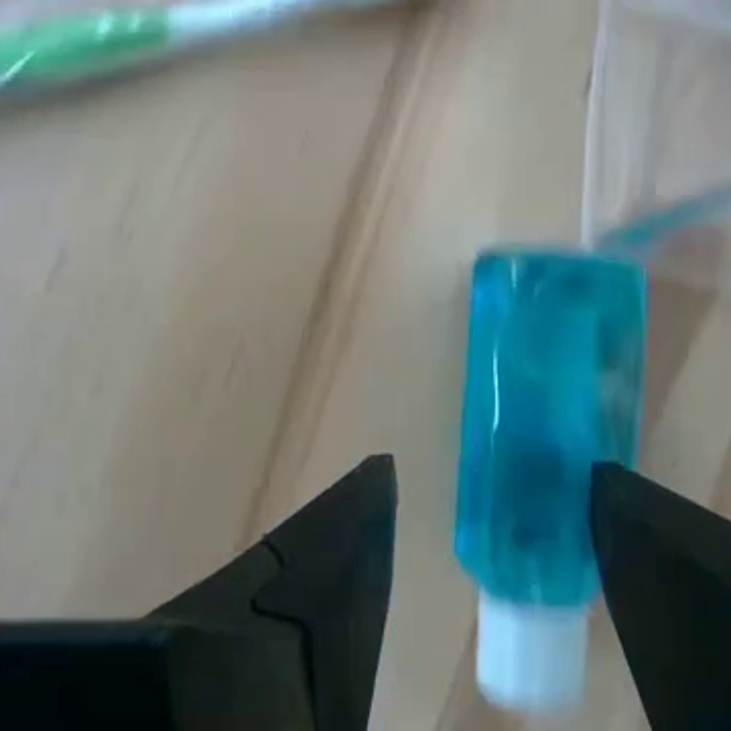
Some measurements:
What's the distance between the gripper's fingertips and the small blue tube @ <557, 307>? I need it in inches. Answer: 1.3
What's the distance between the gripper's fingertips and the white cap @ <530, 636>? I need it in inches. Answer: 1.4
